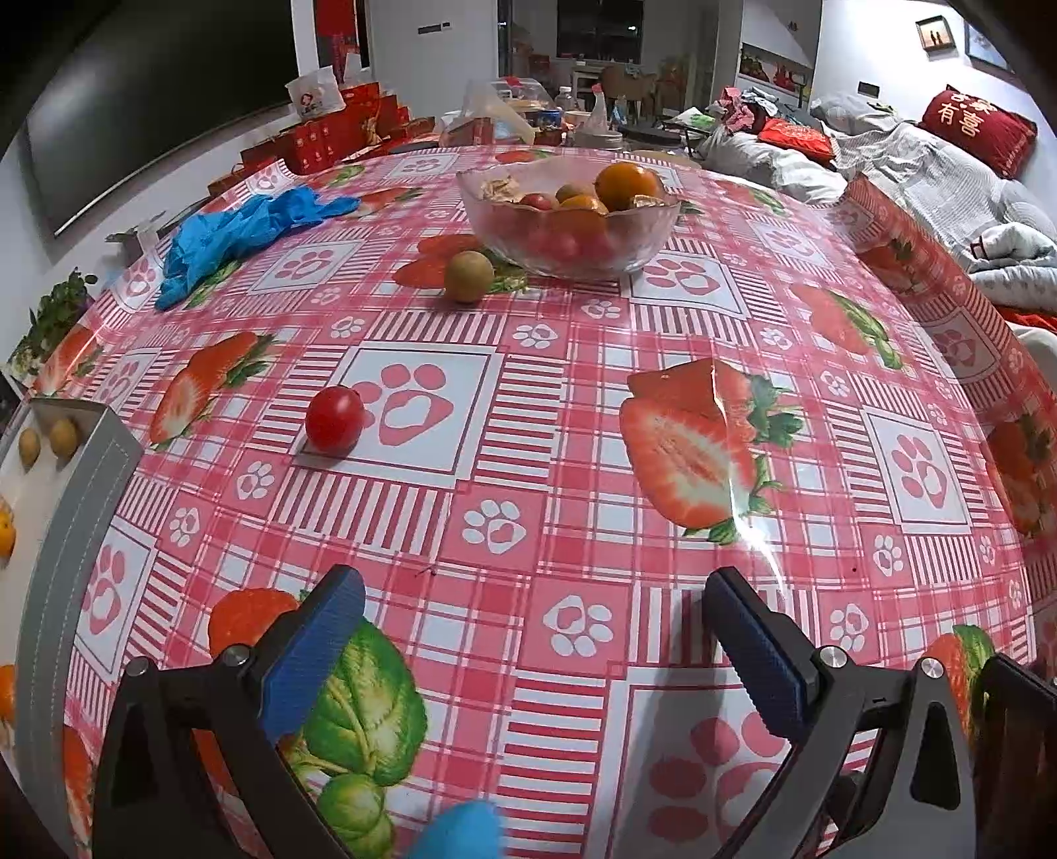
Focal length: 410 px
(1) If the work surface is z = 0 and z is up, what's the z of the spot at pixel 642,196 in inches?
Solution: 1.7 inches.
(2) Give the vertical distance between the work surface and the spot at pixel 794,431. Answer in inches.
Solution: 0.0 inches.
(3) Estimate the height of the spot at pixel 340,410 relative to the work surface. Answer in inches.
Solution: 0.7 inches.
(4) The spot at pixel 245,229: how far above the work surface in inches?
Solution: 1.0 inches.
